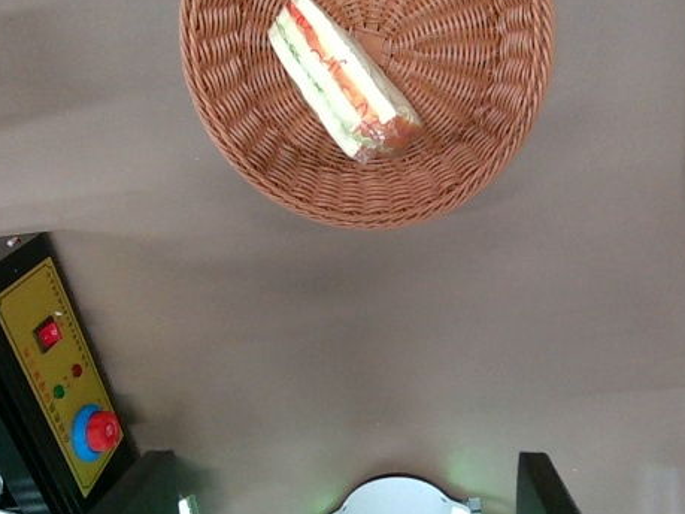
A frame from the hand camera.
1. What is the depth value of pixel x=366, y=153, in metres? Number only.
0.421
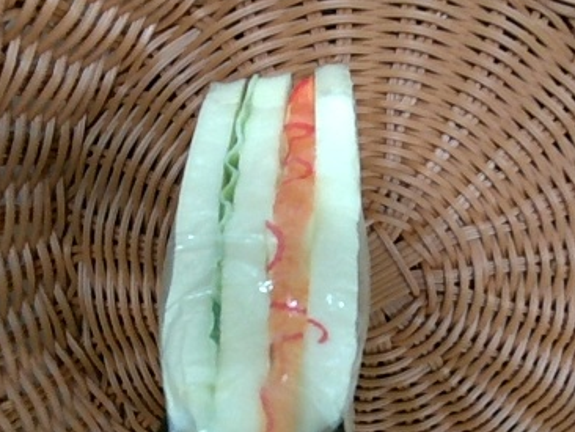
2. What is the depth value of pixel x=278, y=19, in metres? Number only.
0.209
